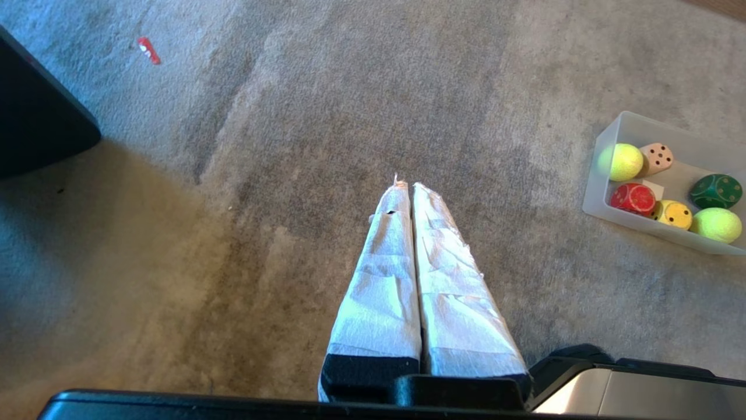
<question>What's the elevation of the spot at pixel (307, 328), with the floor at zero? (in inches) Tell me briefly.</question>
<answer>Relative to the floor, the height of the spot at pixel (307, 328) is 0.0 in.</answer>
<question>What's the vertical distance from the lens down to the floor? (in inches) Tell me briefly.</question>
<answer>The camera is 25.4 in above the floor.</answer>
